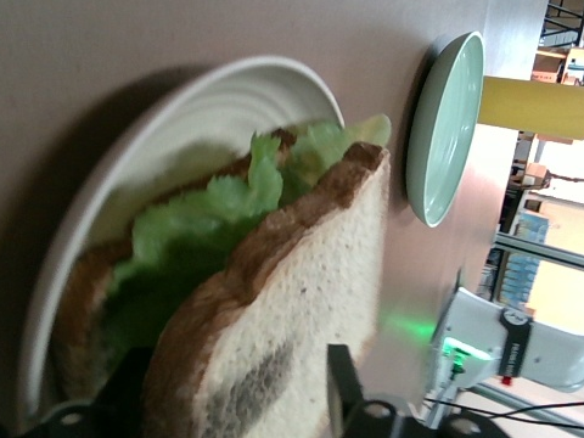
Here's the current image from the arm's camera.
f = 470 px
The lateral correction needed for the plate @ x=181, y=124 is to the left.
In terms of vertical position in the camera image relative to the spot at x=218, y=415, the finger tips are further up.
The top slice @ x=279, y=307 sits 4 centimetres from the gripper's fingertips.
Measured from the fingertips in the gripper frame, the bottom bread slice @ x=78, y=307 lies 5 centimetres to the left, 3 centimetres up and 2 centimetres back.
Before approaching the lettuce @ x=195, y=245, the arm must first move 2 centimetres to the left and 4 centimetres up.
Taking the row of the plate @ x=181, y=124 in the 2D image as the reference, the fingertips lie below it.
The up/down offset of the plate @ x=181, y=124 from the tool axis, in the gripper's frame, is 9 centimetres up.
